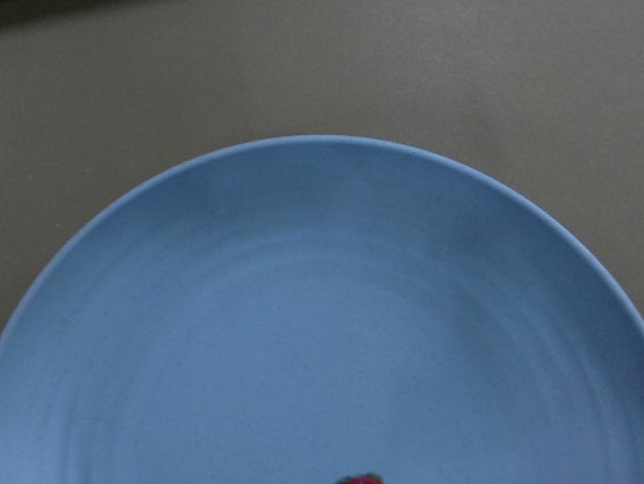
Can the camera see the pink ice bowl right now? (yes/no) No
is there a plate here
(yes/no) Yes
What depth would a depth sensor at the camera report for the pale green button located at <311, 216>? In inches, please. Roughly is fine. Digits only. No pale green button in this image
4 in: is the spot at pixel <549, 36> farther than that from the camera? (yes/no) Yes
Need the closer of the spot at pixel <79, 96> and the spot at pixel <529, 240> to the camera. spot at pixel <529, 240>
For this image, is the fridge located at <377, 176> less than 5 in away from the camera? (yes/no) Not in the image
